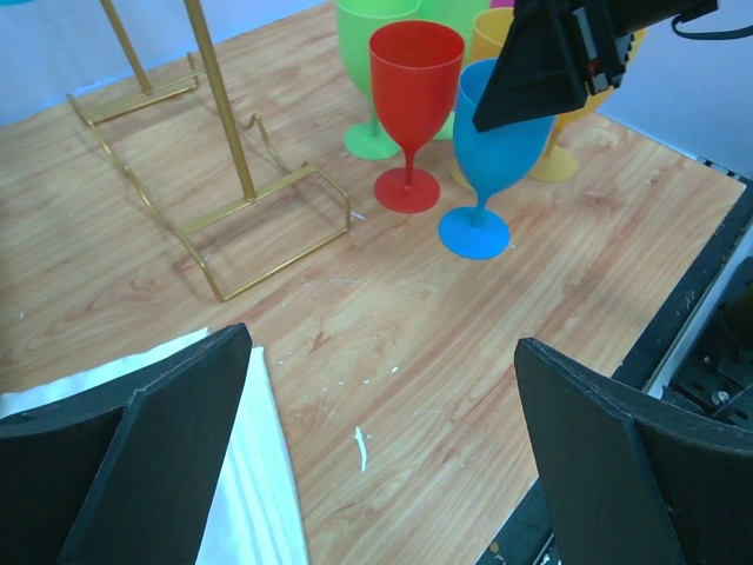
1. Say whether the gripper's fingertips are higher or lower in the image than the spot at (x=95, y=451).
The gripper's fingertips are higher in the image.
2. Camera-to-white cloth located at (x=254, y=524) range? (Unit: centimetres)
Its depth is about 29.9 cm.
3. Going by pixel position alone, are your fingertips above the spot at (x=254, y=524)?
Yes.
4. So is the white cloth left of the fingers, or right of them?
Left, judging by the image.
